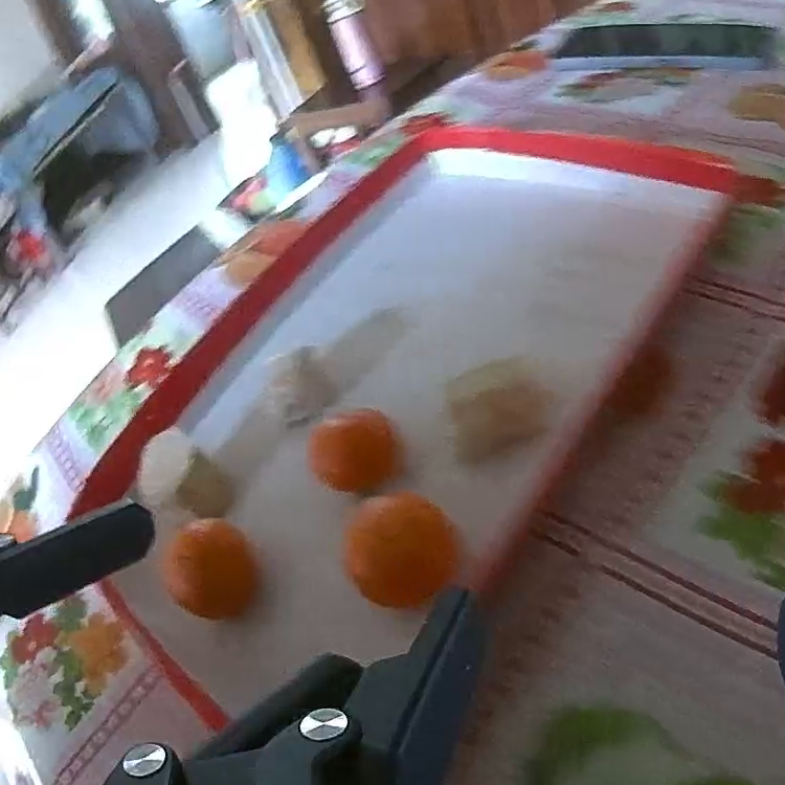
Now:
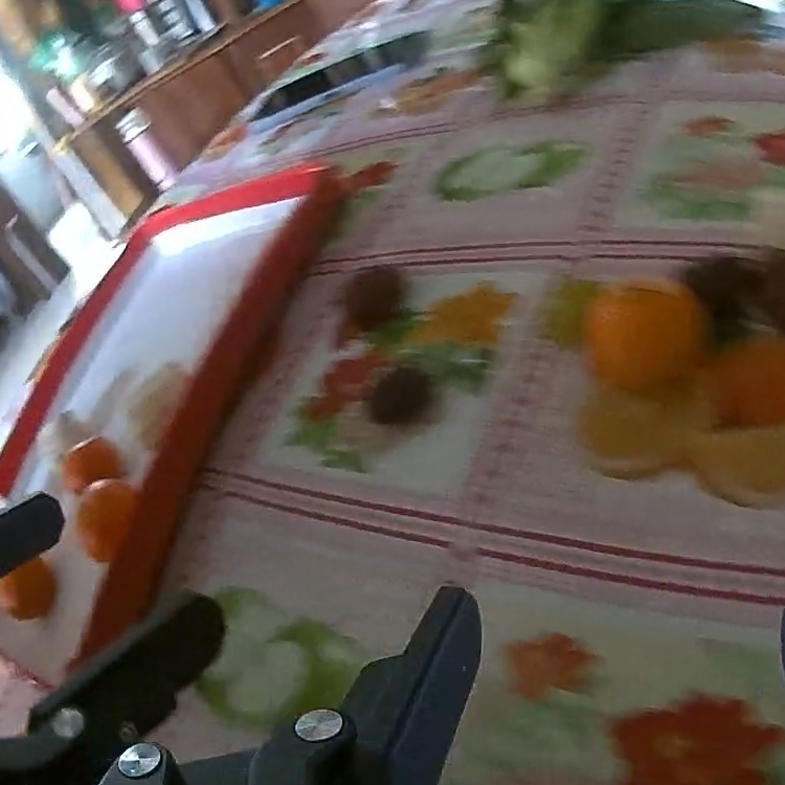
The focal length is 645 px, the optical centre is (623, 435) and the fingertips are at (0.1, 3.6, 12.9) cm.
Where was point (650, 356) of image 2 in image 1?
out of view
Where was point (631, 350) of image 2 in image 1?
out of view
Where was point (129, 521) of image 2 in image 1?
[472, 569]
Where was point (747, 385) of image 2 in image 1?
out of view
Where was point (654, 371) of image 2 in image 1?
out of view
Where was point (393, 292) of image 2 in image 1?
out of view
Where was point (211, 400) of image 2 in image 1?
[597, 430]
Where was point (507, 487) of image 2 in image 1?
out of view
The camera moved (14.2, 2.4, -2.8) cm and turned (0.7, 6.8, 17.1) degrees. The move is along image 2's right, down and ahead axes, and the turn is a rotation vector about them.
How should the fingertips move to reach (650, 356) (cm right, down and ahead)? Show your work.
Same point in image 1: out of view, so can't triangulate
Estimated depth ≈ 18.7 cm
Right of the camera = (x - centre x) × depth / focal length = (650 - 623) × 18.7 / 645 = 0.8 cm
Down from the camera = (y - centre y) × depth / focal length = (356 - 435) × 18.7 / 645 = -2.3 cm
From the fingertips = (right, down, depth) - fingertips = (0.8, -2.3, 18.7) - (0.1, 3.6, 12.9) = (0.7, -5.9, 5.8) cm
Is that point where the fingertips would close? no
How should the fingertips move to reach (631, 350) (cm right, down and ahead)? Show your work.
Same point in image 1: out of view, so can't triangulate
Estimated depth ≈ 18.7 cm
Right of the camera = (x - centre x) × depth / focal length = (631 - 623) × 18.7 / 645 = 0.2 cm
Down from the camera = (y - centre y) × depth / focal length = (350 - 435) × 18.7 / 645 = -2.5 cm
From the fingertips = (right, down, depth) - fingertips = (0.2, -2.5, 18.7) - (0.1, 3.6, 12.9) = (0.1, -6.1, 5.8) cm
Is that point where the fingertips would close? no
